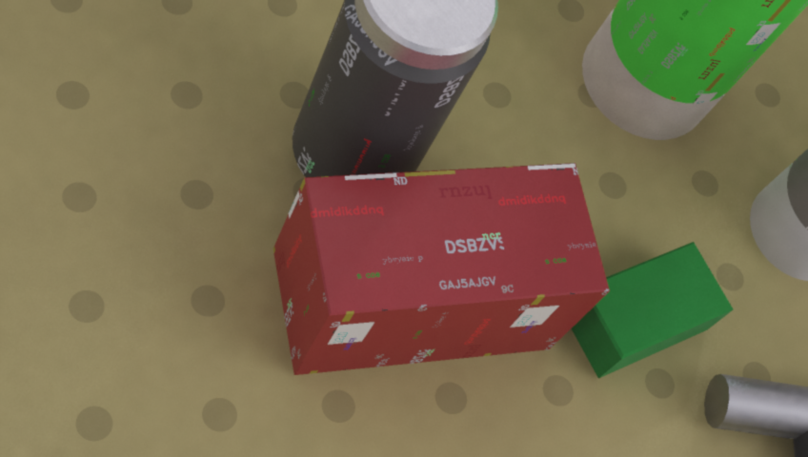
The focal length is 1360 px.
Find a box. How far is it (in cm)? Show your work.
Position in the image: (434, 266)
Opposite edges: (278, 278), (596, 246)
Size in pixels = √((596 − 278)² + (278 − 246)²) = 320 px
Actual size ≈ 14.9 cm
Distance = focal length × actual size ÷ size in pixels = 1360 × 14.9 ÷ 320 = 63.3 cm
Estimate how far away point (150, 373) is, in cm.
61.6
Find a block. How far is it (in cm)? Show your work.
Position in the image: (651, 309)
Opposite edges: (576, 339), (714, 278)
Size in pixels = √((714 − 576)² + (339 − 278)²) = 151 px
Actual size ≈ 7.6 cm
Distance = focal length × actual size ÷ size in pixels = 1360 × 7.6 ÷ 151 = 68.5 cm
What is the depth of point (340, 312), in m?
0.568
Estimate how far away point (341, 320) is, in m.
0.575
